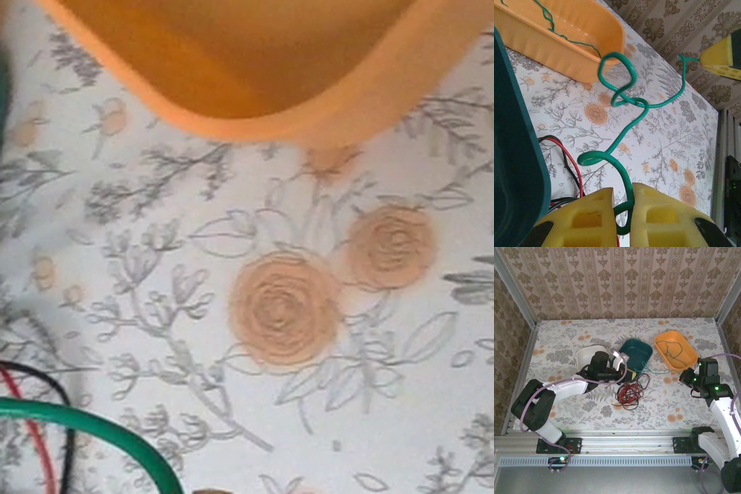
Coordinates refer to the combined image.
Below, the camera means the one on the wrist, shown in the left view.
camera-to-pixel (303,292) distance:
9.8 inches
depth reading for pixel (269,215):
10.2 inches
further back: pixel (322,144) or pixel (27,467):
Pixel (27,467)
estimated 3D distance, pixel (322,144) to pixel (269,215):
1.6 inches
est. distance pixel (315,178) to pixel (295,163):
0.4 inches
